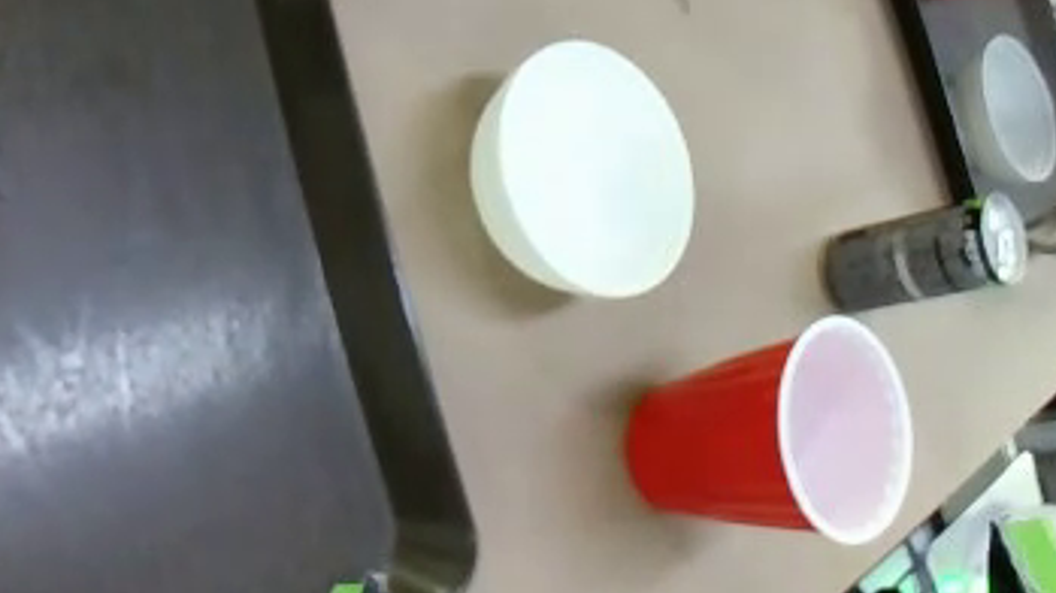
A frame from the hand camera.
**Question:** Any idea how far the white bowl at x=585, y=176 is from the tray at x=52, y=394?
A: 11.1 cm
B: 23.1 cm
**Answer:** B: 23.1 cm

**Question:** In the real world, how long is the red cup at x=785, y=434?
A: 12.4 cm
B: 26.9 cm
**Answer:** A: 12.4 cm

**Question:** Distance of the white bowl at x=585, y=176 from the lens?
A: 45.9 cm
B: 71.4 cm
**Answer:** A: 45.9 cm

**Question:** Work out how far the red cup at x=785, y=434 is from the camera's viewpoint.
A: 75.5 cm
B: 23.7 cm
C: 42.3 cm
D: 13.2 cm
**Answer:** C: 42.3 cm

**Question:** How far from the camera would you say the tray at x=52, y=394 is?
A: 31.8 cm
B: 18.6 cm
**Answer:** A: 31.8 cm

